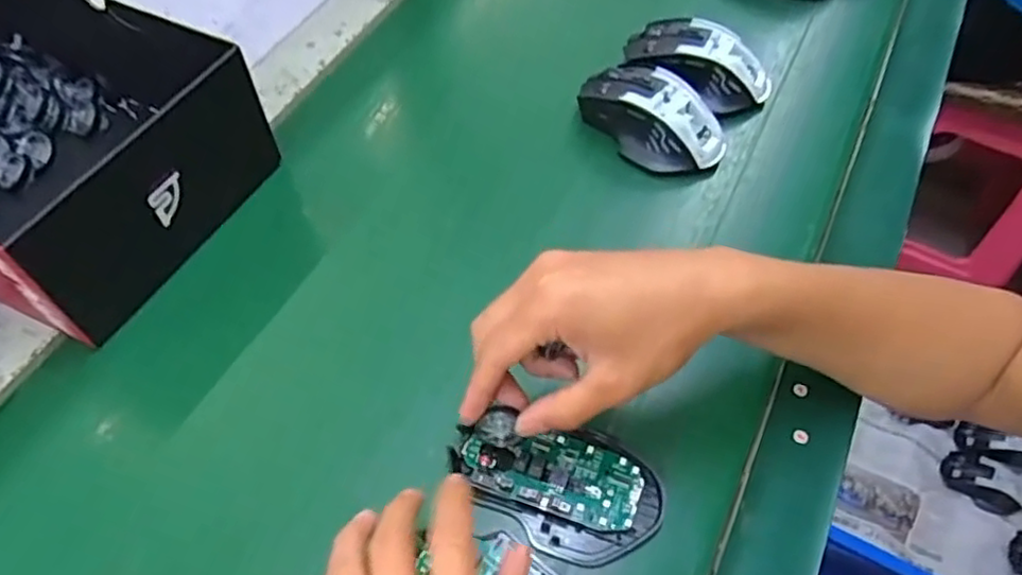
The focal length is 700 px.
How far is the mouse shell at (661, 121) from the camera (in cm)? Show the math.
Edges: (602, 71), (710, 172)
Actual span ≈ 11.0 cm
Span in pixels = √((710 - 602)² + (172 - 71)²) = 148 px
Depth = focal length × actual span / span in pixels = 700 × 11.0 / 148 = 52.0 cm
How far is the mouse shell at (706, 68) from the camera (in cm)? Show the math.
Edges: (644, 27), (768, 99)
Actual span ≈ 11.2 cm
Span in pixels = √((768 - 644)² + (99 - 27)²) = 143 px
Depth = focal length × actual span / span in pixels = 700 × 11.2 / 143 = 54.8 cm
